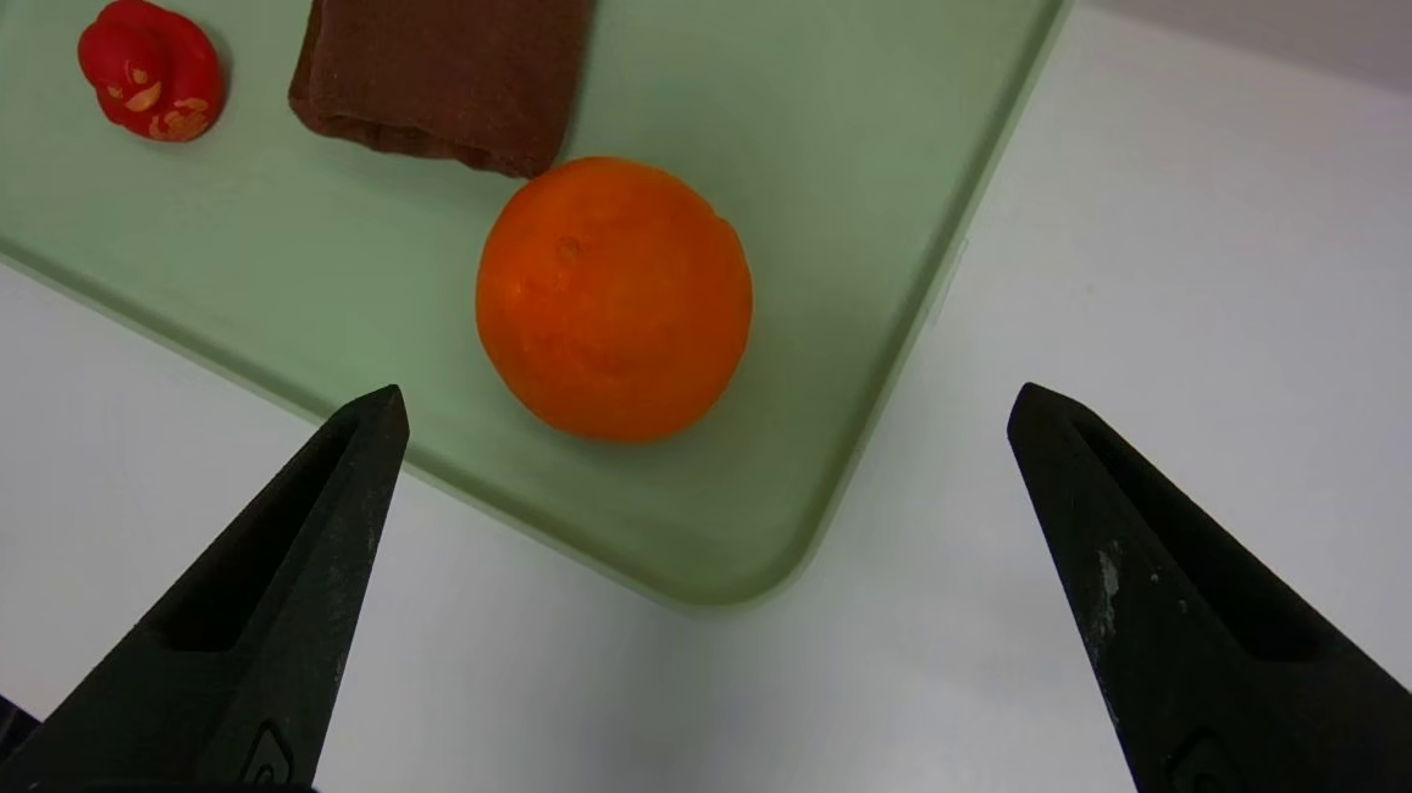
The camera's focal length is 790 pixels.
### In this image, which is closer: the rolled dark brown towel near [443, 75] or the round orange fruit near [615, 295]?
the round orange fruit

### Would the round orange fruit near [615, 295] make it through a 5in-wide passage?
yes

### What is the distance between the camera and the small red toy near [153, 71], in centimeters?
26.7cm

